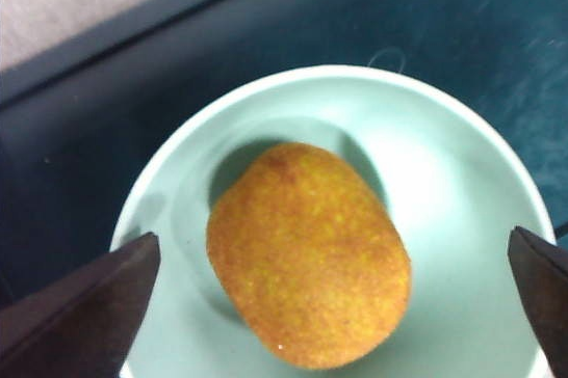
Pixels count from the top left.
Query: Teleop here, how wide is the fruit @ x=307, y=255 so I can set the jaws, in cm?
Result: 5.7 cm
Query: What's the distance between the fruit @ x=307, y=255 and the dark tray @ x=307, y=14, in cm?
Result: 9.8 cm
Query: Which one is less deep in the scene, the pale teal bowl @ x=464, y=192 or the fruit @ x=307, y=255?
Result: the fruit
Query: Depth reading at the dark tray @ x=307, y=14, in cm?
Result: 19.1 cm
